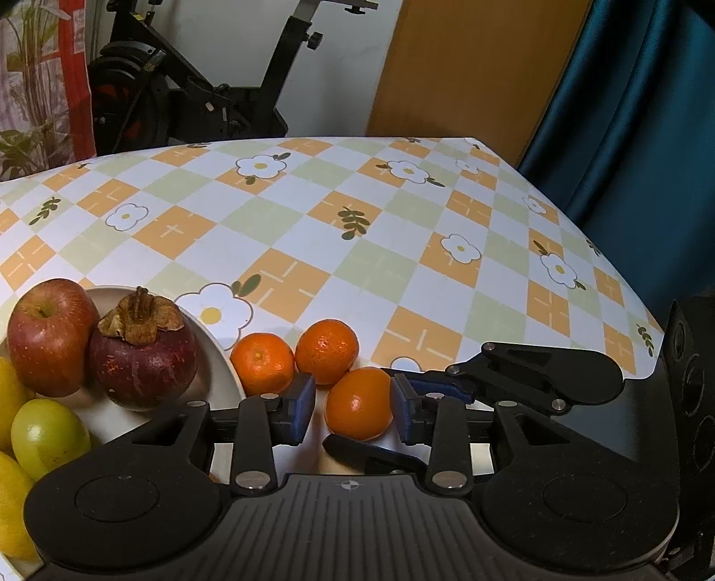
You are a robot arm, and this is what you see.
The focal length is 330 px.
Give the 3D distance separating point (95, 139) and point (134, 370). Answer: About 1.200 m.
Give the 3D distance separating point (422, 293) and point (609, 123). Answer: About 0.534 m.
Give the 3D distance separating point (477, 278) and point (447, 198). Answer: About 0.132 m.
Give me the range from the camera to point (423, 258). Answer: About 0.289 m.
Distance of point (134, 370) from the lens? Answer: About 0.123 m.
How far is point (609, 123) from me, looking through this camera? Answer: About 0.397 m.
